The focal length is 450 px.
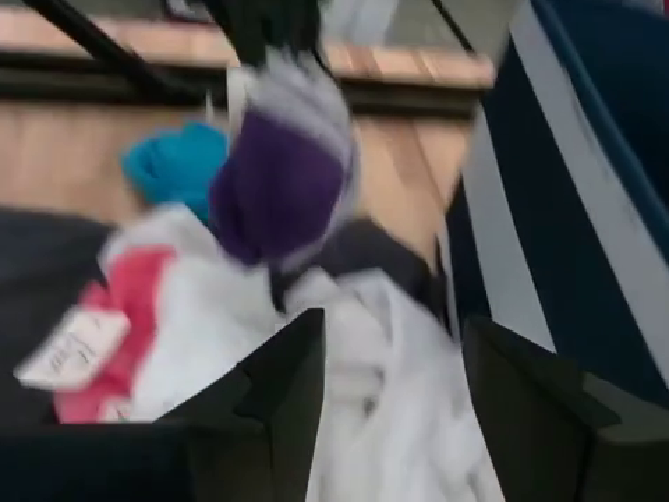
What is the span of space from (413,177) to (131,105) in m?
0.336

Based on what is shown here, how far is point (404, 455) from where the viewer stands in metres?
0.256

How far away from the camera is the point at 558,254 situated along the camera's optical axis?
25.0 centimetres

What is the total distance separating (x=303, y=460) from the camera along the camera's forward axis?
80mm

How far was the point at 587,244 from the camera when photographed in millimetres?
224

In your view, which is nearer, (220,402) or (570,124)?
(220,402)

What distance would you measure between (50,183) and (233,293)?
11.33 inches

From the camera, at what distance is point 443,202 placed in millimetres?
532

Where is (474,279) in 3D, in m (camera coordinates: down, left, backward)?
(0.024, -0.117, -0.370)

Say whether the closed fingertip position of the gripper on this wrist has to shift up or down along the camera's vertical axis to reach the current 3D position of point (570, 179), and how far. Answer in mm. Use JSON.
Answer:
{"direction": "up", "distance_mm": 58}

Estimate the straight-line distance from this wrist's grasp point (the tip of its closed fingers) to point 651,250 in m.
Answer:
0.137

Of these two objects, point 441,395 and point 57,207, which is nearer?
point 441,395

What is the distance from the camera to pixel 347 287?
1.094ft

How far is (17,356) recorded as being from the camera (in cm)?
28.4

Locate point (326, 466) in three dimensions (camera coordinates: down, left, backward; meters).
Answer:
(0.116, 0.004, -0.241)

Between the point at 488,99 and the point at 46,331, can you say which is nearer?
the point at 46,331

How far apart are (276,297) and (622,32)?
0.323 metres

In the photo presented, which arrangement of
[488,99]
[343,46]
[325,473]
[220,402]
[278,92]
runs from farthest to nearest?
[343,46] → [488,99] → [325,473] → [278,92] → [220,402]

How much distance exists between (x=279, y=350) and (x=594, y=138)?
0.686ft

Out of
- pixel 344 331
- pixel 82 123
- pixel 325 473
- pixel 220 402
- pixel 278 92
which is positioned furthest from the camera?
pixel 82 123

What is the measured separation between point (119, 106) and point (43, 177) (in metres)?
0.127

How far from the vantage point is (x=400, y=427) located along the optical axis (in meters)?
0.261

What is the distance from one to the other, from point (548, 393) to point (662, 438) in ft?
0.064

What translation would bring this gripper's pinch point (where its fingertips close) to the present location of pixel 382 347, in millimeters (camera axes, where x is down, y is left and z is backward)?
(43, -16, -182)

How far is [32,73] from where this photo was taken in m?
0.508

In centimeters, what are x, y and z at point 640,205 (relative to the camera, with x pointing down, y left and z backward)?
(-1.9, -13.0, -18.4)

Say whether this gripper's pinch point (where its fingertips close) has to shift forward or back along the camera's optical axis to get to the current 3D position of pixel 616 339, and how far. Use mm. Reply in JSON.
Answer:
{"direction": "forward", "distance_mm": 92}
